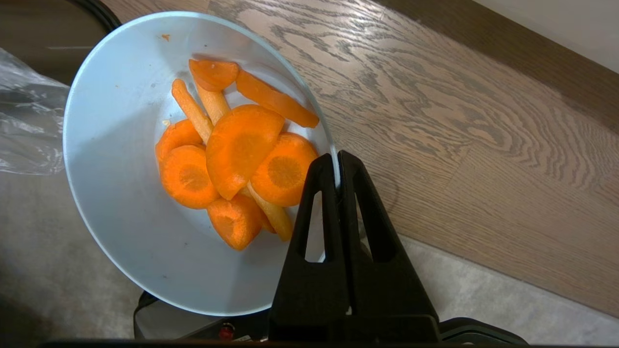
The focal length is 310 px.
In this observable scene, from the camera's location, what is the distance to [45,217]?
2.526 feet

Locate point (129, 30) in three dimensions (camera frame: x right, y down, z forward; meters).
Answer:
(-0.068, -0.054, 0.118)

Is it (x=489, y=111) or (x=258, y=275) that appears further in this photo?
(x=489, y=111)

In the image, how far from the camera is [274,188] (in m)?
0.156

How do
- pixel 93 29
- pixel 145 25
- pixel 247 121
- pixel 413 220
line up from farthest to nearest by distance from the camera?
pixel 413 220, pixel 93 29, pixel 247 121, pixel 145 25

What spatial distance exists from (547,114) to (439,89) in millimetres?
236

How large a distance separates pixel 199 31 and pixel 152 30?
1.8 centimetres

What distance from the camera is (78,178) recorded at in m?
0.137

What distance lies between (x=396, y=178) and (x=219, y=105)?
0.600 metres

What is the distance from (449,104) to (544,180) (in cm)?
29.7

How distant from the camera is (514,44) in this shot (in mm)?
593

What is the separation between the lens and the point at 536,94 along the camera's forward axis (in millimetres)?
628

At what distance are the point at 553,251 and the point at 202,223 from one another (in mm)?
911

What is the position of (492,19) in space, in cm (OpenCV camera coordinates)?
(34.1, -28.8, 57.9)

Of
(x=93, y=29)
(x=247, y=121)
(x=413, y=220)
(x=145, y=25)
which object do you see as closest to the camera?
(x=145, y=25)

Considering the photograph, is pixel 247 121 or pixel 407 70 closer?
pixel 247 121

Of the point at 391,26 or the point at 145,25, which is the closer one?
the point at 145,25

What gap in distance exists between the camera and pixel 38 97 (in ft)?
1.243

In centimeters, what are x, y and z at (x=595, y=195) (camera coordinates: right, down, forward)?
(65.8, 4.9, 71.0)

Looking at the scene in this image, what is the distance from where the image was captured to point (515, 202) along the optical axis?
0.721 metres

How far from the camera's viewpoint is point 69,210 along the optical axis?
2.492ft

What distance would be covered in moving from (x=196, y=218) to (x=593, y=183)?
2.886ft

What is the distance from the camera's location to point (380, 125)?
660mm
